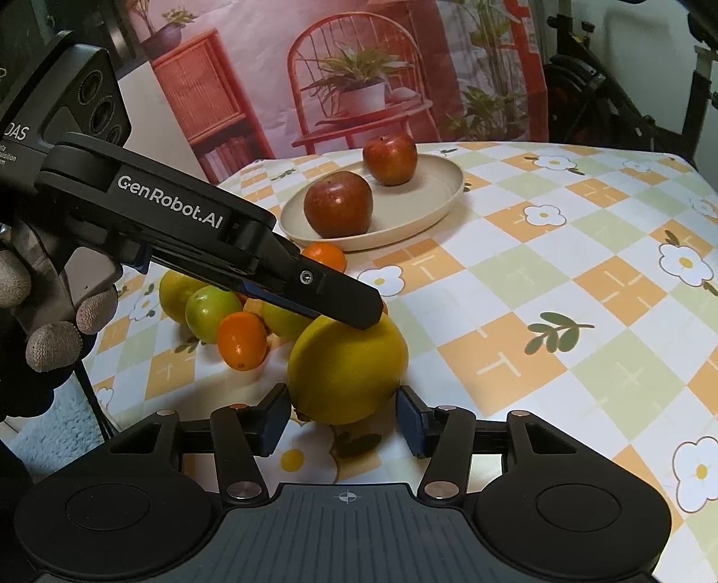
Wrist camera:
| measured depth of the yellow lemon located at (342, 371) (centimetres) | 12.7 |
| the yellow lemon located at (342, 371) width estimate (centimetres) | 5.0 |
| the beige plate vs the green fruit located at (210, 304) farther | beige plate |
